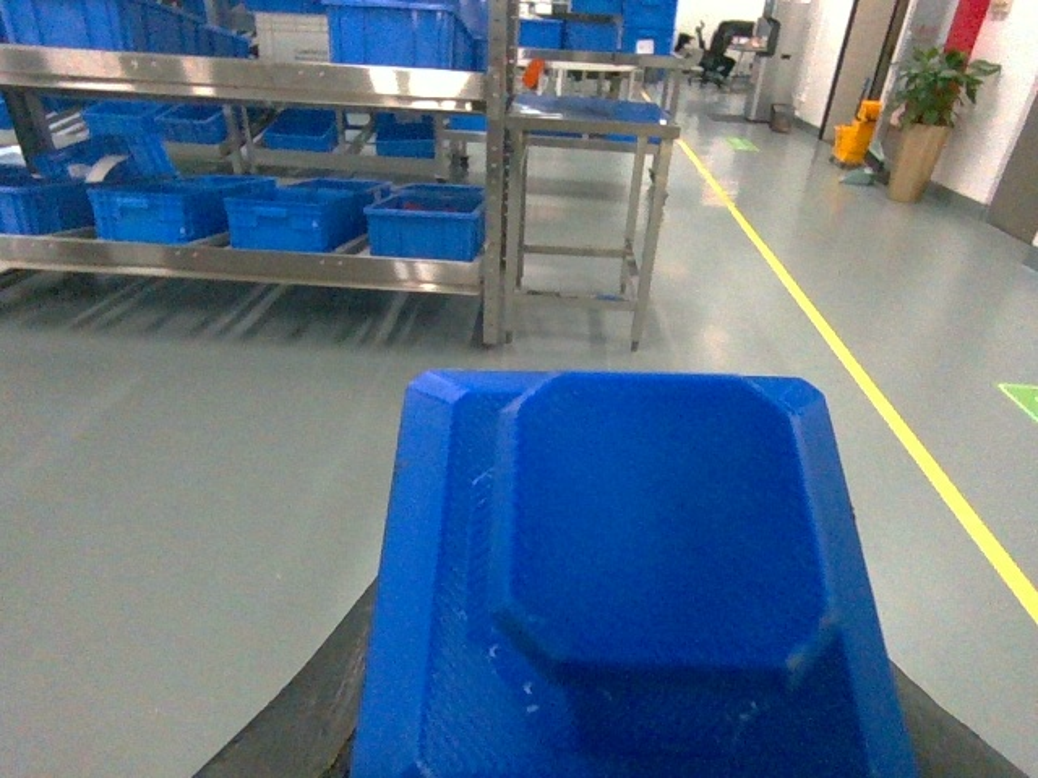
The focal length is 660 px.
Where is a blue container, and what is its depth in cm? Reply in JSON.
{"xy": [368, 31], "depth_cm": 174.8}
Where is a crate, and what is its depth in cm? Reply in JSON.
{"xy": [433, 222], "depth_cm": 203.7}
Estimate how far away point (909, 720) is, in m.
0.067
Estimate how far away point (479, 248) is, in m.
2.203
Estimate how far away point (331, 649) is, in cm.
6.9
